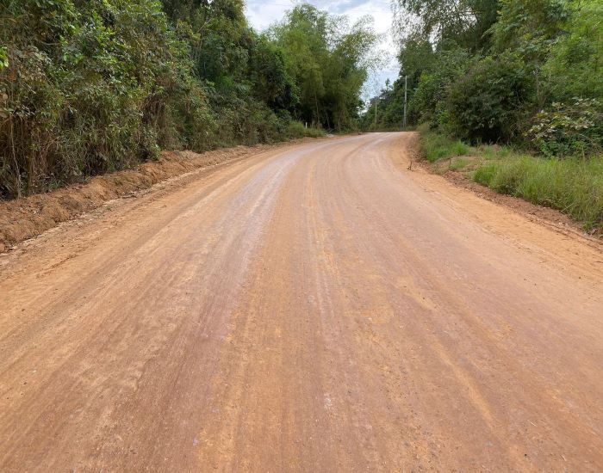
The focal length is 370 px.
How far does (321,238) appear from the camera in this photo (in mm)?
4629

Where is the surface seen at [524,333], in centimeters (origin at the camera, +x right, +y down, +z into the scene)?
(164, 71, 273)

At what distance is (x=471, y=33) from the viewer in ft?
68.7

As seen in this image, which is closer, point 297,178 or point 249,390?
point 249,390

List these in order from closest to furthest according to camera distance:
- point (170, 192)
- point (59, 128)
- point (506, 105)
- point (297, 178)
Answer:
point (59, 128) → point (170, 192) → point (297, 178) → point (506, 105)

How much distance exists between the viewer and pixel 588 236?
16.5 ft

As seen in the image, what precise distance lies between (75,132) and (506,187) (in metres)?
8.07

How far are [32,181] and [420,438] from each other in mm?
6355

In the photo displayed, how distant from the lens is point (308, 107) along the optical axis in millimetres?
32875

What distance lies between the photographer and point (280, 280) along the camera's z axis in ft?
11.5

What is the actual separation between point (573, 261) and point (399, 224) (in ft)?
6.62

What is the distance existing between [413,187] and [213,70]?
13203 mm

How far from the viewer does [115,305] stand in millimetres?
3029

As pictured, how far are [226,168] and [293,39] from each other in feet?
66.0

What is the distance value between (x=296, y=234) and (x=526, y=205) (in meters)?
4.36

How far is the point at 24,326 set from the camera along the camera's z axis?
2.79 m

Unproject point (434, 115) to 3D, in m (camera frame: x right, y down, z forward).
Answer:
(6.45, -5.87, 18.05)

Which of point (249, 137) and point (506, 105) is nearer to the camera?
point (506, 105)

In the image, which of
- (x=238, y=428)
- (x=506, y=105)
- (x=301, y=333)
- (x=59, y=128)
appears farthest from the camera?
(x=506, y=105)

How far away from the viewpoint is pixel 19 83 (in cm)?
505

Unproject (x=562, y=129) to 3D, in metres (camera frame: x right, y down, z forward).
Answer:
(6.49, -2.66, 9.25)

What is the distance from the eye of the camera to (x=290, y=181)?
28.0ft

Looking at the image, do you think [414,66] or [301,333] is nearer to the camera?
[301,333]
